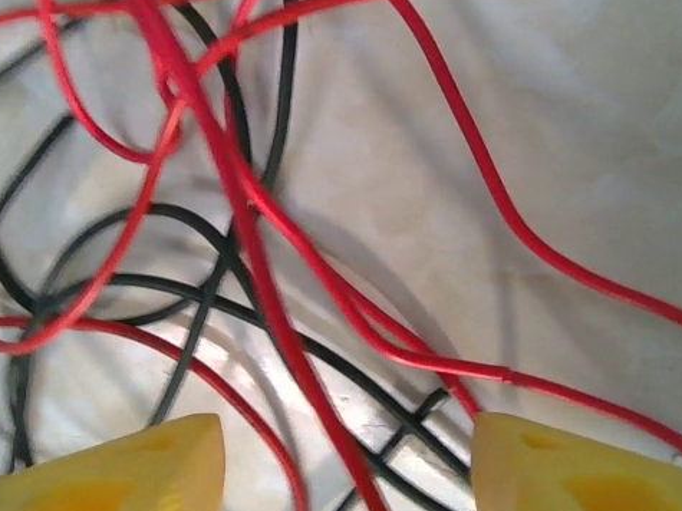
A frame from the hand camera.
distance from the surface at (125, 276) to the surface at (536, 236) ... 0.101 m
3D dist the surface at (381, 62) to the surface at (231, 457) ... 0.105 m
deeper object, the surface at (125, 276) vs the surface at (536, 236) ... the surface at (125, 276)
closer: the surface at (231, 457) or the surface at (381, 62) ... the surface at (381, 62)
